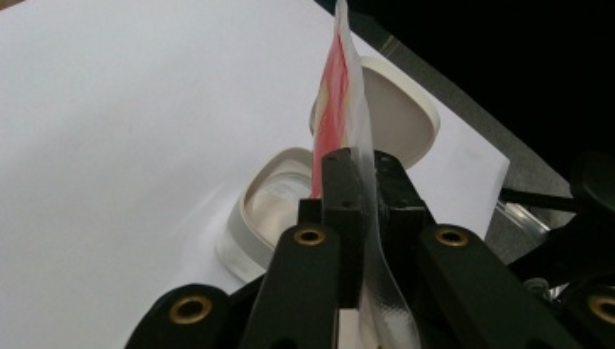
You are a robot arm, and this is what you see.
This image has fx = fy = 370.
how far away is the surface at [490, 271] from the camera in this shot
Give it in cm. about 6.4 cm
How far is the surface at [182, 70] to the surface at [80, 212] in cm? about 16.3 cm
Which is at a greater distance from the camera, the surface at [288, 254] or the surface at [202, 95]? the surface at [202, 95]
